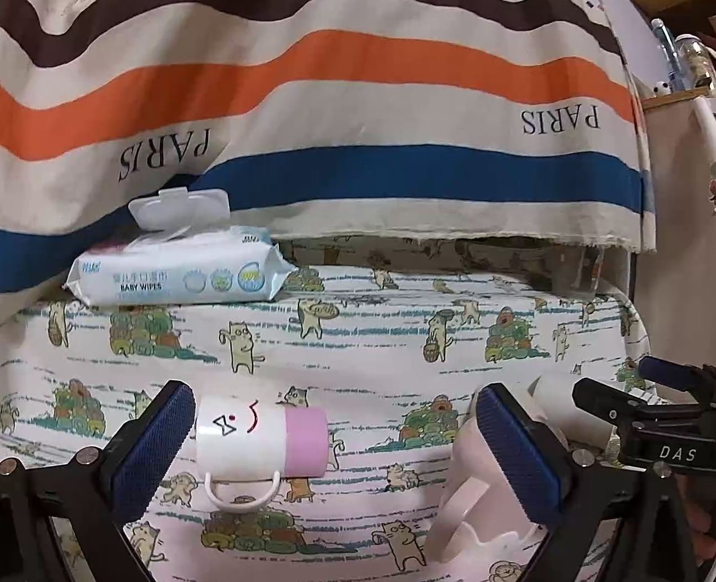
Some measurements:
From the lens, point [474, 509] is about 0.16 meters away.
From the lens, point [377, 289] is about 0.40 meters away.
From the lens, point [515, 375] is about 0.37 meters away.
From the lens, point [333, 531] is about 0.20 meters away.
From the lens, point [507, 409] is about 0.09 meters away.
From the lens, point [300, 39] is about 0.29 meters away.
